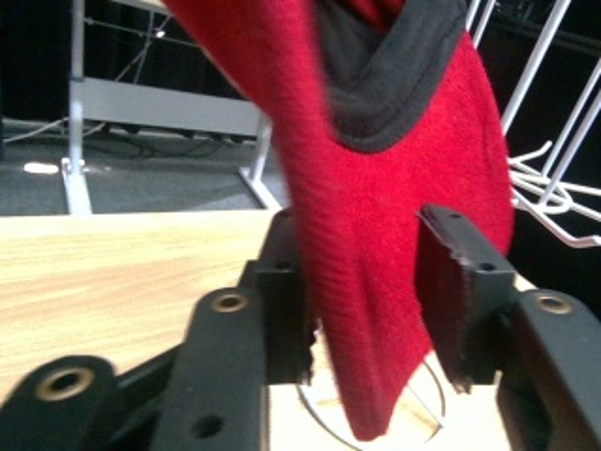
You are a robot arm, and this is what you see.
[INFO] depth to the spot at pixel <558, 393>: 5.3 cm
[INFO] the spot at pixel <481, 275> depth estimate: 7.2 cm
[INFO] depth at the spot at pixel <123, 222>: 43.2 cm
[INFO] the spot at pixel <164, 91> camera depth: 154.2 cm
